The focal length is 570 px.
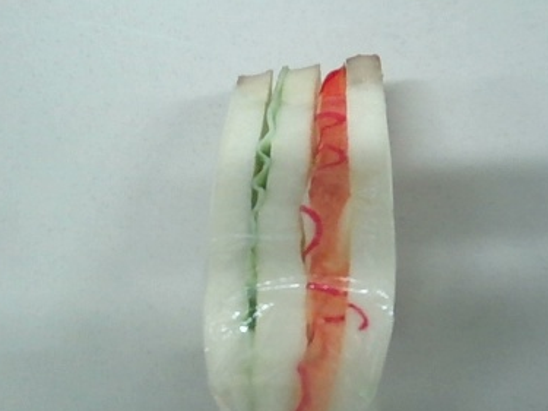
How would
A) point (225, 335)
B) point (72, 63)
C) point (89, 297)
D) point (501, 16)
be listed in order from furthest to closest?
1. point (89, 297)
2. point (72, 63)
3. point (501, 16)
4. point (225, 335)

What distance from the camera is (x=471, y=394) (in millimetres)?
238

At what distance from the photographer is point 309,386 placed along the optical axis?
0.405 feet

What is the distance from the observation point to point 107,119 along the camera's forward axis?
228mm

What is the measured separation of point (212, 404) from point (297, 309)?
0.140m

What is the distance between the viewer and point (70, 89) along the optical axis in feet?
0.745

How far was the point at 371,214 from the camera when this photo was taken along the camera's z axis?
141 mm

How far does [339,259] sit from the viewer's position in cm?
13.6

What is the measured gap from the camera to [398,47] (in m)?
0.211

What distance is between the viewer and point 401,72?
21.2 centimetres

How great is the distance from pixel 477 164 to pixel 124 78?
13.9 centimetres

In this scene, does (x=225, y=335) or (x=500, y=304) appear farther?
(x=500, y=304)

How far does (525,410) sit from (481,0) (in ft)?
0.568

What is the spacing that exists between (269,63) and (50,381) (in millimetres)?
166

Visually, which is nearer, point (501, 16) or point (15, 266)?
point (501, 16)

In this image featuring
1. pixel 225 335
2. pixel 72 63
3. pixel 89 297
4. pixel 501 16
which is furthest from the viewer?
pixel 89 297

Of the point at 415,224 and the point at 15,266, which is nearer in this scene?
the point at 415,224

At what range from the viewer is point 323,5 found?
8.28 inches

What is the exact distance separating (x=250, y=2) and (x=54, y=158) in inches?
3.83

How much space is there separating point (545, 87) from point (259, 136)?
120 mm

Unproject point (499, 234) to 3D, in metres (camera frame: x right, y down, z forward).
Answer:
(0.091, 0.012, 0.221)

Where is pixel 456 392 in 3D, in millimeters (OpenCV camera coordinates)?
(81, 83, 238)

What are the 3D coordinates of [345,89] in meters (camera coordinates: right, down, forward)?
(0.021, -0.034, 0.167)
